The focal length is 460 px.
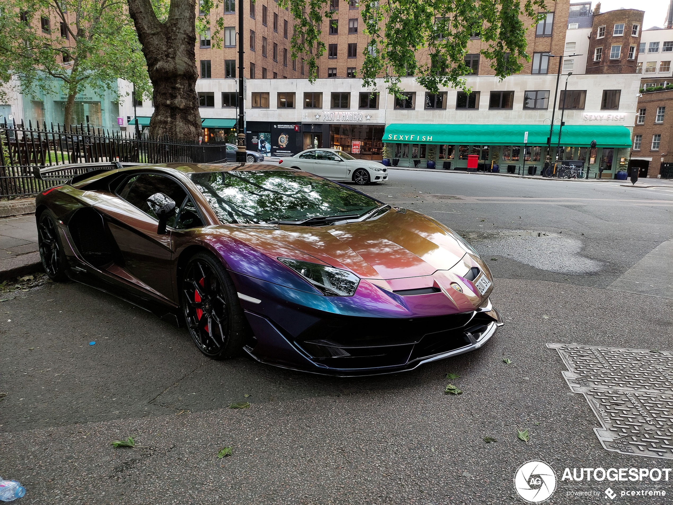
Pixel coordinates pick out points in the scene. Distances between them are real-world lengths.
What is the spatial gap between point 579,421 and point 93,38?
33.8 m

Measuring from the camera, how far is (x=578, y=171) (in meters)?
34.6

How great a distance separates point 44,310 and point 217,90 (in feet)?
152

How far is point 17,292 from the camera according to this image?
466 centimetres

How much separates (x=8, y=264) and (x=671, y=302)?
7015mm

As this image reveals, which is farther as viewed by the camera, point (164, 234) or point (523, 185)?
point (523, 185)

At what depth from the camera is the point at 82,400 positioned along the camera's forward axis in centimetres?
271

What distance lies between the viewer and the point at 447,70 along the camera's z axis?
43281 millimetres

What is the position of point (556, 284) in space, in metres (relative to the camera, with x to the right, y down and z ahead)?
(2.48, 0.36, 5.14)

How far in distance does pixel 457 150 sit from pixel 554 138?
7772 mm

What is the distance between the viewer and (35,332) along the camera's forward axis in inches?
145

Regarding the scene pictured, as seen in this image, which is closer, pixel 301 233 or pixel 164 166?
pixel 301 233

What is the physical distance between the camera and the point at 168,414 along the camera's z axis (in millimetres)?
2555

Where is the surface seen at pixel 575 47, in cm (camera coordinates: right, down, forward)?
(3039, -2619, 5816)

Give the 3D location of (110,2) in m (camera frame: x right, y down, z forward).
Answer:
(-14.45, -16.02, 29.20)

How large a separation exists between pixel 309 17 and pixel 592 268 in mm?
15893

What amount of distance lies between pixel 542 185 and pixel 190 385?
71.7 feet

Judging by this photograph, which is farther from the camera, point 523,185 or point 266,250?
point 523,185

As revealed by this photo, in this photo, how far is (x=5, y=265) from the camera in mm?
5043

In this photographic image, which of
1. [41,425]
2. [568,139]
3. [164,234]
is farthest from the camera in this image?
[568,139]

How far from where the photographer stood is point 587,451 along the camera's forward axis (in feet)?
7.29

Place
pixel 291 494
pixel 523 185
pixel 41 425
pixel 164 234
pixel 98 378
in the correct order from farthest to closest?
pixel 523 185 > pixel 164 234 > pixel 98 378 > pixel 41 425 > pixel 291 494

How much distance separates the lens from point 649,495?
1.94 meters
